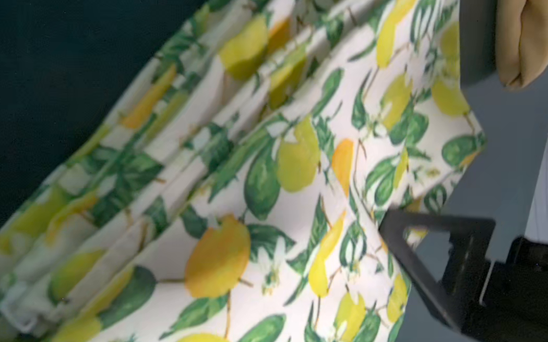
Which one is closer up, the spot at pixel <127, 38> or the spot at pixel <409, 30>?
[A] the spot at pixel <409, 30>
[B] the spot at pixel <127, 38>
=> [B]
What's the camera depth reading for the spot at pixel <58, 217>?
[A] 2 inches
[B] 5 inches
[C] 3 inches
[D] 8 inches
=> [C]
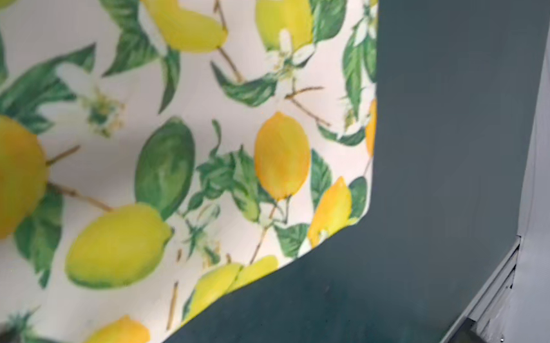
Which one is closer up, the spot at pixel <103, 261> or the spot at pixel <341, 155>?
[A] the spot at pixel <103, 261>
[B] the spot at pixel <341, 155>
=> [A]
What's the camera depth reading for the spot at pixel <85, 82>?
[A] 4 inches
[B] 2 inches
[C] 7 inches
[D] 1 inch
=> [A]
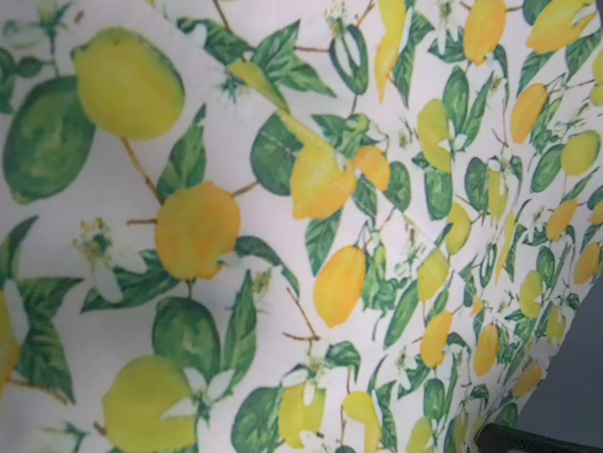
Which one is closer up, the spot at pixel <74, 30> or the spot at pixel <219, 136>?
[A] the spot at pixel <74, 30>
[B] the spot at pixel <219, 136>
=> [A]
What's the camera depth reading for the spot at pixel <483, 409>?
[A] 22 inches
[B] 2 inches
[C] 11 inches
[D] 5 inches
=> [C]
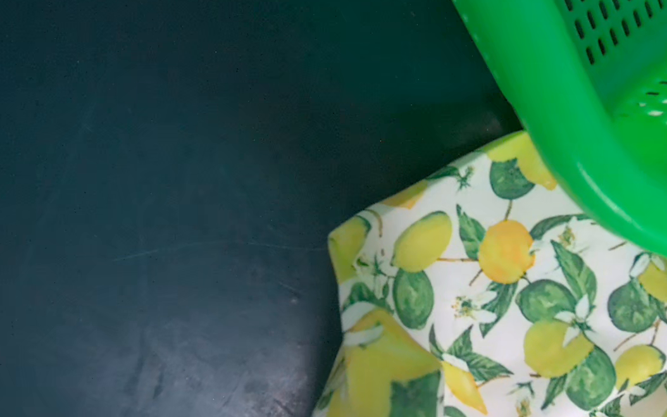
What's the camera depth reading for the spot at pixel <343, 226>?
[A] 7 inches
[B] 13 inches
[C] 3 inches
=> [A]
